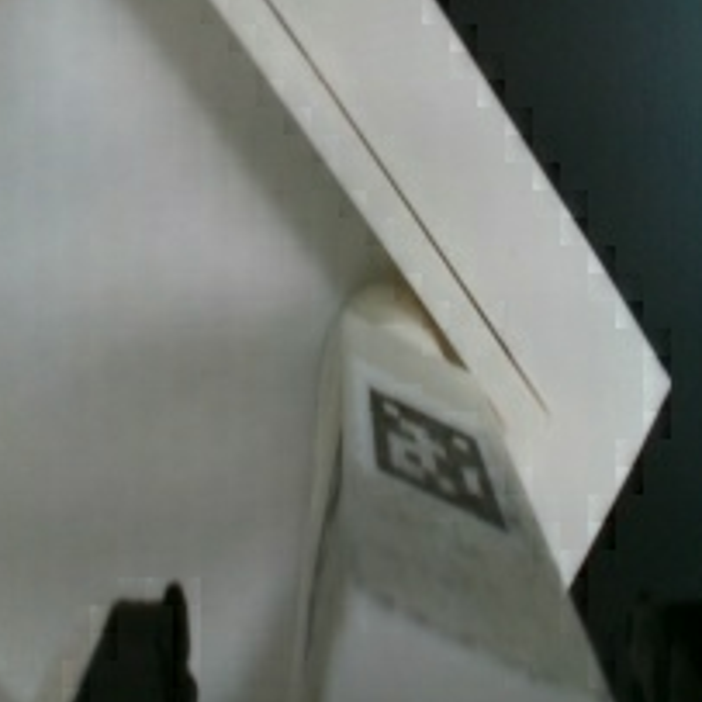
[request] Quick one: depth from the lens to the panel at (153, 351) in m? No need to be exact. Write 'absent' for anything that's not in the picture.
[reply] 0.15 meters.
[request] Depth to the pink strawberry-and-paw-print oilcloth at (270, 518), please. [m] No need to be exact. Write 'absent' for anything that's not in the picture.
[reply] absent
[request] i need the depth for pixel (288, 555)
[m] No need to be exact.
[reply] 0.15 meters.
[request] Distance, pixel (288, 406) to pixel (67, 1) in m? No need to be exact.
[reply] 0.08 meters.
